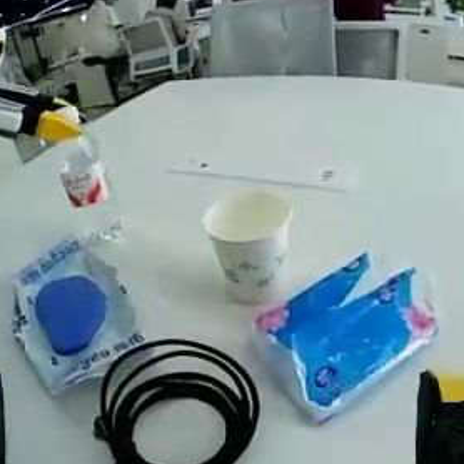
[request] Suppose a lens blur is added that grows stronger with distance from the camera. Which of the small blue packet at (329, 342) or the bottle at (84, 179) would be more blurred?
Options: the bottle | the small blue packet
[reply] the bottle
[request] Suppose another picture is butted against this photo's right edge. Is the bottle at (84, 179) nearer that shared border than the opposite edge?
Options: no | yes
[reply] no
[request] On a mirror-reversed display of this view, which side of the paper cup would the small blue packet at (329, 342) show up on, left or right?
Options: left | right
[reply] left
[request] To move the small blue packet at (329, 342) away from the middle of the image, do I slide it left or right?
Options: right | left
[reply] right
[request] Counting the paper cup and the bottle at (84, 179), how many lie further right in the image than the bottle at (84, 179): none or one?
Options: one | none
[reply] one
